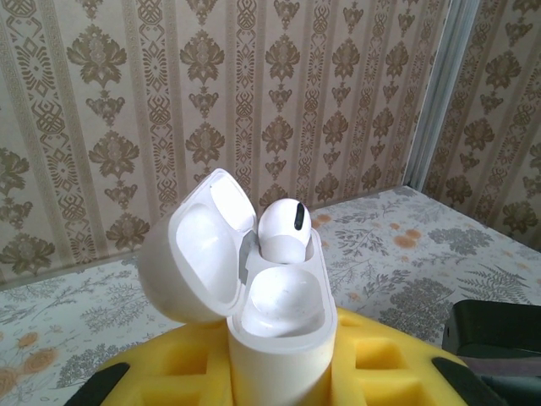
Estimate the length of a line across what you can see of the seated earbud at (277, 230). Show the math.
Real size ~ 1.5 cm
Endpoints: (258, 230), (310, 230)
Apparent size = 310 - 258 = 52 px
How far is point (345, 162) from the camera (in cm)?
74.7
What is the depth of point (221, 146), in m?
0.572
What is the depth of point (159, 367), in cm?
6.2
